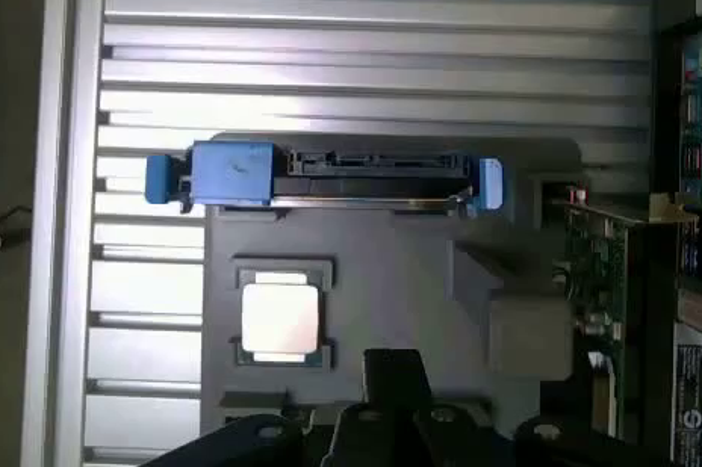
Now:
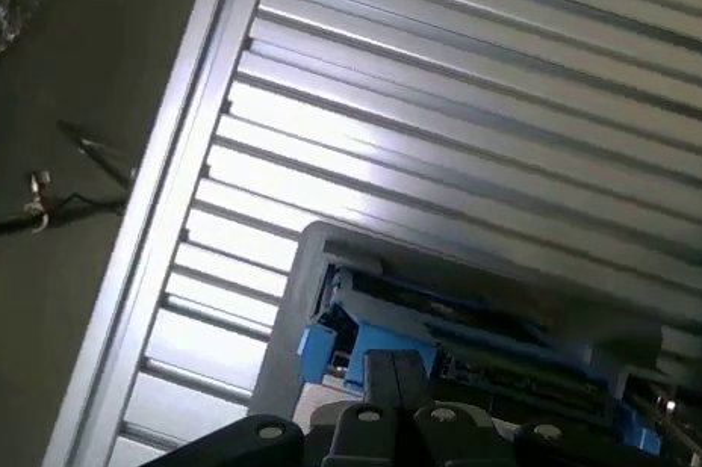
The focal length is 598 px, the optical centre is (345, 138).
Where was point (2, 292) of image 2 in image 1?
[16, 357]
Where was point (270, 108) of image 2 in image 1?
[147, 41]
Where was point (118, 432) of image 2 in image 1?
[86, 393]
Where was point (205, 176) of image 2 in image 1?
[102, 122]
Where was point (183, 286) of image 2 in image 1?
[110, 238]
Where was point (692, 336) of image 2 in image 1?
[608, 142]
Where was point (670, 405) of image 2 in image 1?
[582, 194]
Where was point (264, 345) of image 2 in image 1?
[201, 267]
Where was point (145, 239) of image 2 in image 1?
[64, 197]
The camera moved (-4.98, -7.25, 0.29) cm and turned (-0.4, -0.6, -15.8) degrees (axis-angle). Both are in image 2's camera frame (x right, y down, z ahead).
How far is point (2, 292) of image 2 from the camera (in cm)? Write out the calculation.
In image 1: (16, 357)
Lens distortion: small
Corrected for the turn = (16, 357) rotated by (0.4, 0.6, 15.8) degrees = (-21, 255)
Shift in y = 255 - 292 = -37 px
Pixels from centre = 255 - 138 = 117 px
Depth = (focal length × move down - pixels from centre × move ahead) / shift = (598 × (-7.25) - 117 × 0.29) / (-37) = (-4335.5 - 33.93) / (-37) = -4369.43 / (-37) = 118.1 cm
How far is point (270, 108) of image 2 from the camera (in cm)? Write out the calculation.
In image 1: (147, 41)
Lens distortion: small
Corrected for the turn = (147, 41) rotated by (0.4, 0.6, 15.8) degrees = (188, -12)
Shift in y = -12 - 108 = -120 px
Pixels from centre = -12 - 138 = -150 px
Depth = (focal length × move down - pixels from centre × move ahead) / shift = (598 × (-7.25) - (-150) × 0.29) / (-120) = (-4335.5 - (-43.5)) / (-120) = -4292 / (-120) = 35.8 cm
